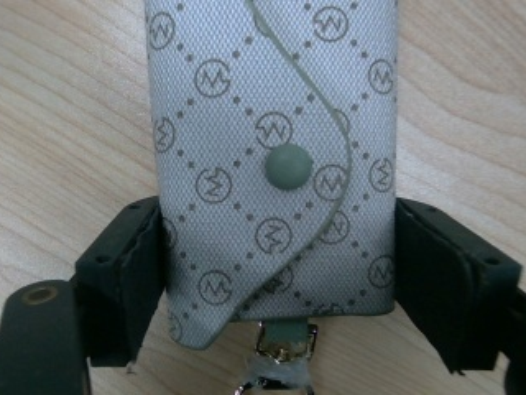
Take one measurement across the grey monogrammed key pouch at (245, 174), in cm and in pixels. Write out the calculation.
Physical span ≈ 5.2 cm
Opposite edges: (158, 174), (393, 174)
Span in the image = 393 − 158 = 235 px
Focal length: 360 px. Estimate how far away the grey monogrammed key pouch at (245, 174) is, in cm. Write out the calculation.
Distance = focal length × physical span / span in the image = 360 × 5.2 / 235 = 8.0 cm
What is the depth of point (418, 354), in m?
0.115
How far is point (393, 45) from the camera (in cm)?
7.7
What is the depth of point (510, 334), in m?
0.064
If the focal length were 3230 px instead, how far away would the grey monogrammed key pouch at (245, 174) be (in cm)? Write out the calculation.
Distance = focal length × physical span / span in the image = 3230 × 5.2 / 235 = 71.5 cm
